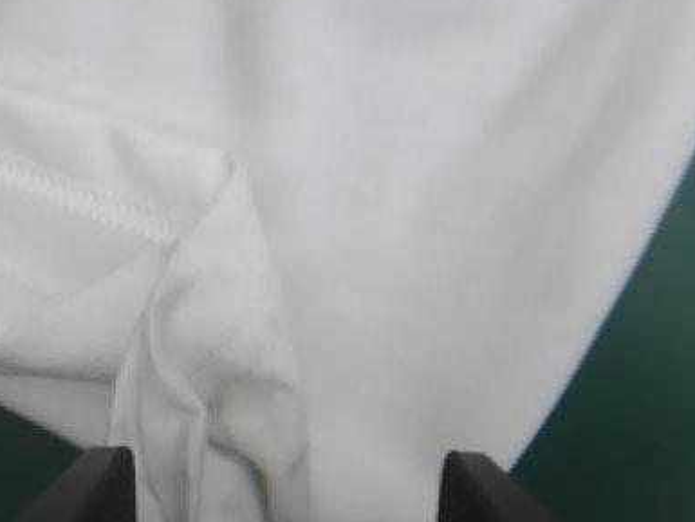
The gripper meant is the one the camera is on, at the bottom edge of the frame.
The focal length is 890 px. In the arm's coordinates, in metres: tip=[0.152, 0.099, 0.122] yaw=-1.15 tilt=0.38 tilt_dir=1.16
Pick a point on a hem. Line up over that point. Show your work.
Hem: pixel (224, 466)
Where the gripper would land: (341, 438)
Error right in the picture: about -0.020 m
Error up in the picture: about -0.004 m
Picture right, in the arm's axes = (cos(yaw), sin(yaw)) = (cos(-1.15), sin(-1.15)) = (0.408, -0.913)
Picture up, in the arm's axes = (-sin(yaw), cos(yaw)) = (0.913, 0.408)
Move = error right * picture right + error up * picture up = -0.020 * (0.408, -0.913) + (-0.004) * (0.913, 0.408) = (-0.012, 0.017) m
Goal = tip + move = (0.152, 0.099) + (-0.012, 0.017) = (0.140, 0.116) m
Distance to move = sqrt((-0.012)^2 + 0.017^2) = 0.021 m
Lined up already (within 0.02 m)? 0.021 >= 0.02, so no
